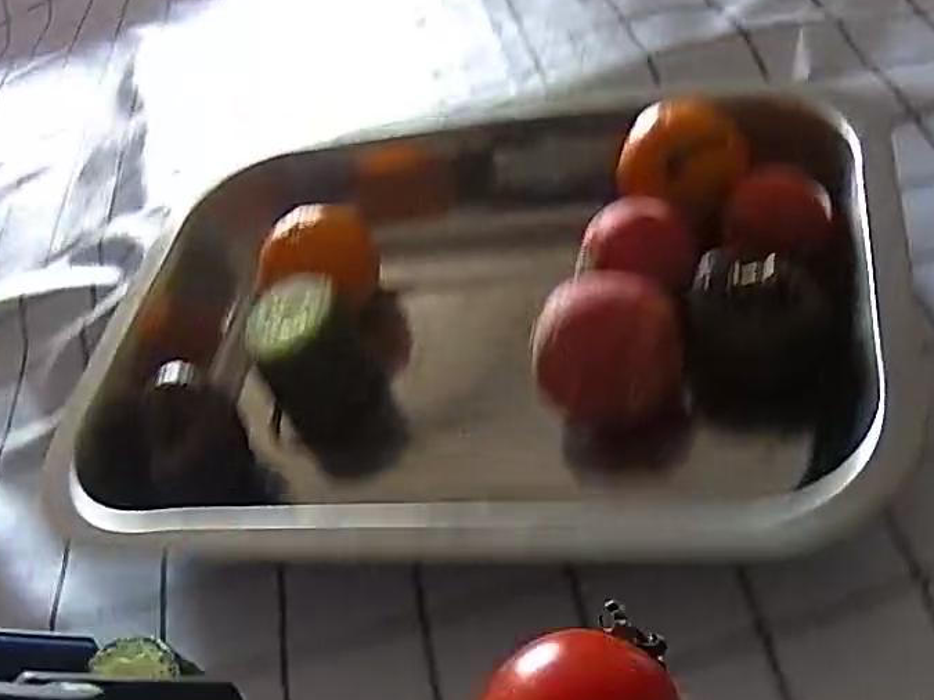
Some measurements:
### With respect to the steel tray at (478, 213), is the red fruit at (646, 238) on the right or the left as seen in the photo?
right

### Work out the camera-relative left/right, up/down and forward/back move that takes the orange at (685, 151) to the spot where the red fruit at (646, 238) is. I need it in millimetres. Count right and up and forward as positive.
-13, -32, -15

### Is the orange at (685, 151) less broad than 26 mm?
No

